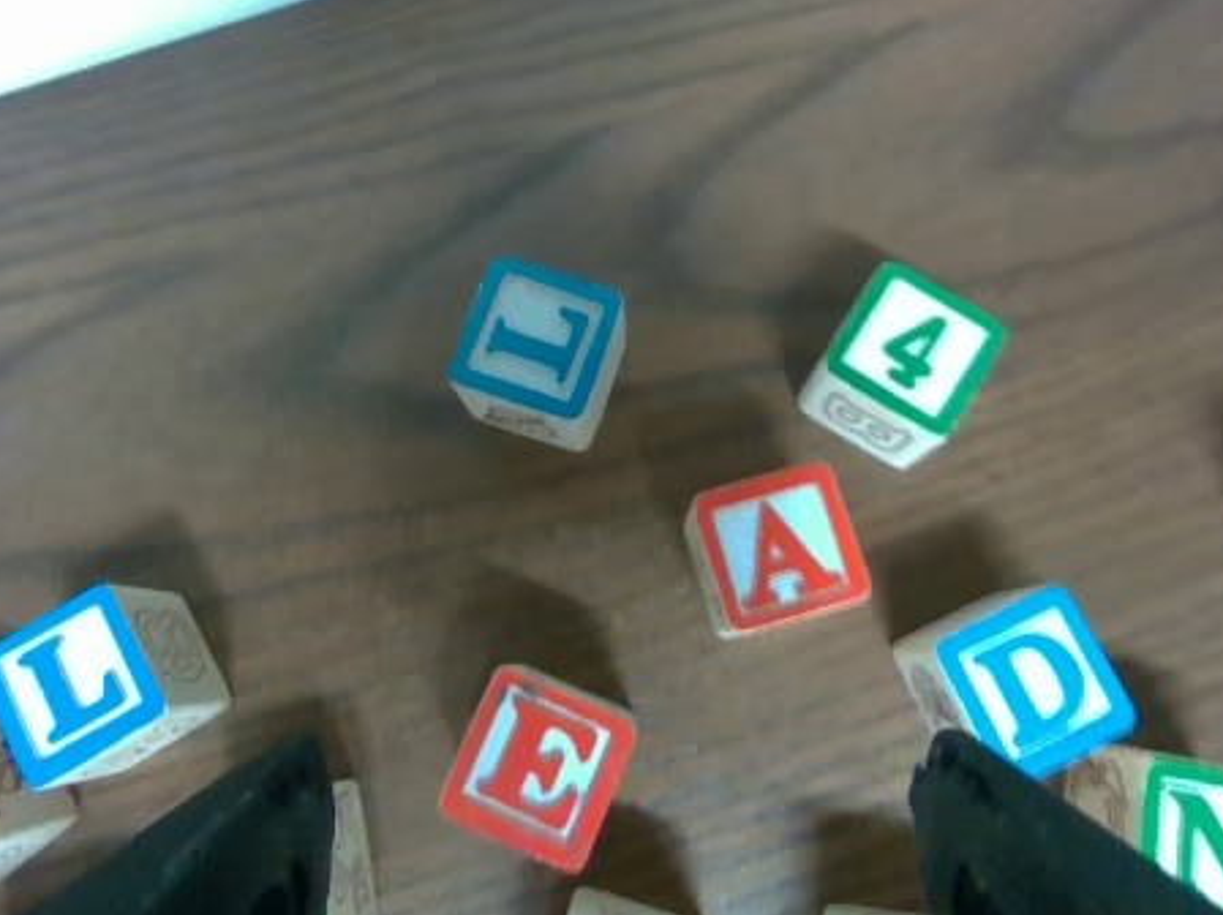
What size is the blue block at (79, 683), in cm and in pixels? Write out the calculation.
Physical size ≈ 3.0 cm
Opposite edges: (0, 725), (143, 651)
Size in the image = √((143 − 0)² + (725 − 651)²) = 161 px
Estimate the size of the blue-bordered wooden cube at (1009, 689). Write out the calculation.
Physical size ≈ 3.7 cm
Opposite edges: (933, 728), (1098, 645)
Size in the image = √((1098 − 933)² + (728 − 645)²) = 185 px
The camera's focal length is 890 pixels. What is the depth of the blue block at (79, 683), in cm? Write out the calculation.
Depth = focal length × physical size / size in the image = 890 × 3.0 / 161 = 16.6 cm
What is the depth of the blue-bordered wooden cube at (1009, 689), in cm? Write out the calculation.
Depth = focal length × physical size / size in the image = 890 × 3.7 / 185 = 17.8 cm
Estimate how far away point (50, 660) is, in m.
0.173
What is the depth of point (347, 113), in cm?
23.3
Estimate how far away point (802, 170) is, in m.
0.228
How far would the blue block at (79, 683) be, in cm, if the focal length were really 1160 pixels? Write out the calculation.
Depth = focal length × physical size / size in the image = 1160 × 3.0 / 161 = 21.6 cm
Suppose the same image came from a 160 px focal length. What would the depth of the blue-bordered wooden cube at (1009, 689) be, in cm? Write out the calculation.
Depth = focal length × physical size / size in the image = 160 × 3.7 / 185 = 3.2 cm
